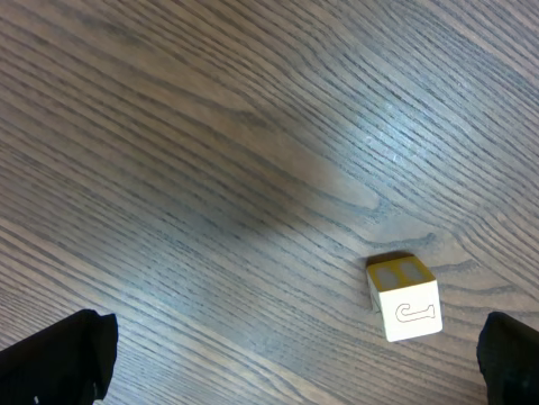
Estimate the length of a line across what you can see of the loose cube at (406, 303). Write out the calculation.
Real size ≈ 4.6 cm
Endpoints: (397, 252), (412, 337)
Apparent size = sqrt((412 - 397)^2 + (337 - 252)^2) = 86 px
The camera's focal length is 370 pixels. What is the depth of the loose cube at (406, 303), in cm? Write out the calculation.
Depth = focal length * real size / apparent size = 370 * 4.6 / 86 = 19.8 cm
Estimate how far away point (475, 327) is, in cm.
22.3
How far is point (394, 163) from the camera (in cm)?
19.3
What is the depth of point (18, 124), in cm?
18.4
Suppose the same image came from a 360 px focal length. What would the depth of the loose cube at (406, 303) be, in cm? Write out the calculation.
Depth = focal length * real size / apparent size = 360 * 4.6 / 86 = 19.3 cm
